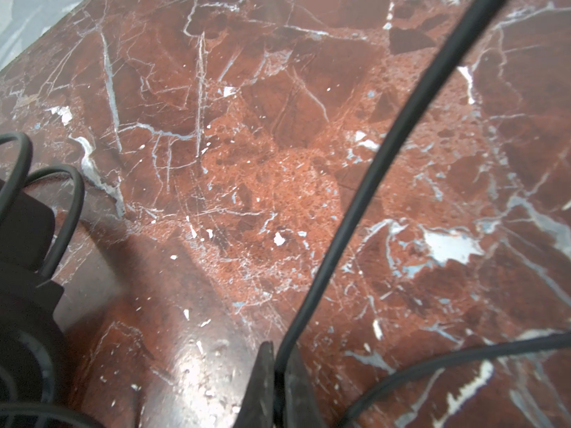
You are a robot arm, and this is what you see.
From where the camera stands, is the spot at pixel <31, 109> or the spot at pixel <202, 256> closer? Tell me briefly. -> The spot at pixel <202, 256> is in front.
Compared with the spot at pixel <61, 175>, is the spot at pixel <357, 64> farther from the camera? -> no
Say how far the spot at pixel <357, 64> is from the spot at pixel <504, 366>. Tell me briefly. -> The distance is about 167 mm.
